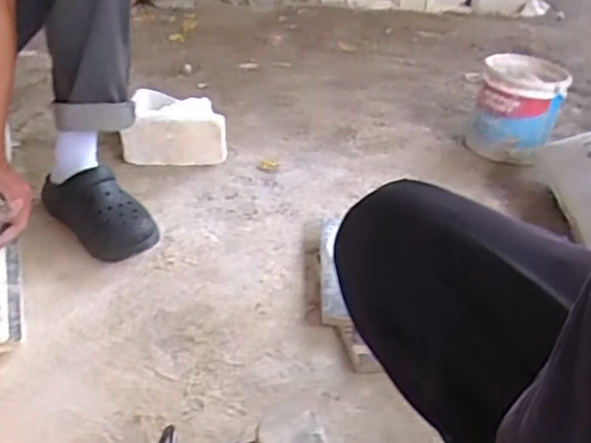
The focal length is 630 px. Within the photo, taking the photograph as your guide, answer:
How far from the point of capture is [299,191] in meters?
1.232

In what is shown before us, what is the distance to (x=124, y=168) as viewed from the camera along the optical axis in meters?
1.194

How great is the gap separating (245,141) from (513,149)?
614 mm

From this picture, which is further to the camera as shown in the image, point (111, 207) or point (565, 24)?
point (565, 24)

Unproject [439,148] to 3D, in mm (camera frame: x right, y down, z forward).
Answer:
(344, -175, 1507)

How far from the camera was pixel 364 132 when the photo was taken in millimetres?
1526

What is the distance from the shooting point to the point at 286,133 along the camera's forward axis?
1441 mm

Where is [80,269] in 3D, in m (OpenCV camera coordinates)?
(-0.326, 0.073, 0.958)

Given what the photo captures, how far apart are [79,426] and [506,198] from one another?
2.977 feet

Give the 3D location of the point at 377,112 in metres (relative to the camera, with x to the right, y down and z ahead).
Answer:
(0.210, -0.280, 1.618)

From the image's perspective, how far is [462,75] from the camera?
76.43 inches

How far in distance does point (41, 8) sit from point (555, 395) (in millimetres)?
790

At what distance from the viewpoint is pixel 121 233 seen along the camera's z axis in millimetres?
934

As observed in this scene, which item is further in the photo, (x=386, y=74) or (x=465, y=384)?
(x=386, y=74)

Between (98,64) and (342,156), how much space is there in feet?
2.139

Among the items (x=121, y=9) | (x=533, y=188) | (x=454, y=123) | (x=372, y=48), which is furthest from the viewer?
(x=372, y=48)

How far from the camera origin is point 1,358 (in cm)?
80.6

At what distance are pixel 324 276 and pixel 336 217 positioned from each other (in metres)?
0.202

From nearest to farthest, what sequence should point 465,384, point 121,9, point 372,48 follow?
point 465,384 < point 121,9 < point 372,48

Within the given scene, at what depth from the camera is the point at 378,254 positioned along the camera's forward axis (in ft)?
1.601

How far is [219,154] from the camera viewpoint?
1.268 metres

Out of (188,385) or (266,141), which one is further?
(266,141)

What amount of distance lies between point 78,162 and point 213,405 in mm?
450
